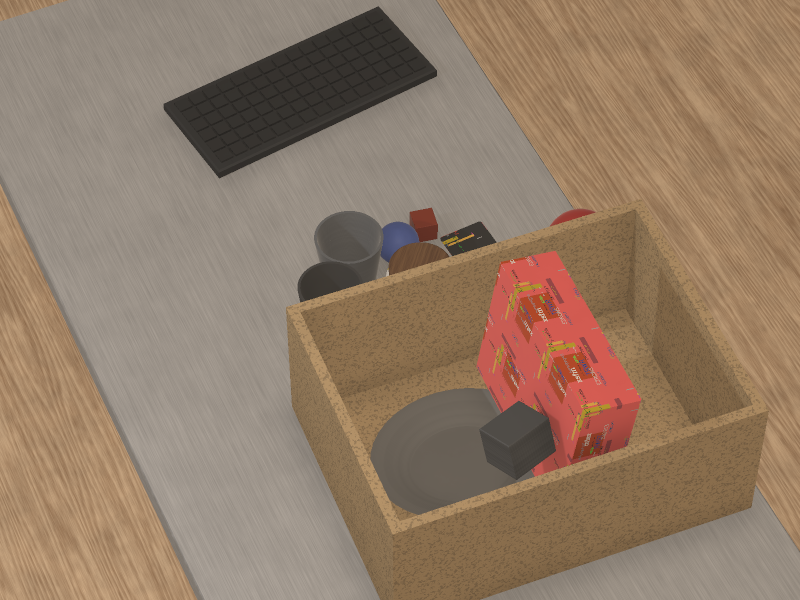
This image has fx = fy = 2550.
Q1. Find the depth of the block at (517, 440). [meters] Answer in JSON.
A1. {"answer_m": 2.50}

Q2. Distance from the keyboard at (299, 91) to the block at (517, 440) in meters? Answer in JSON.
A2. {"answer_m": 0.68}

Q3. How far back from the lens is point (63, 52) in meters? Answer in JSON.
A3. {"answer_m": 3.08}

Q4. What is the direct line distance between the plate at (438, 451) and point (484, 357) in meters? Answer in JSON.
A4. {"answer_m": 0.11}

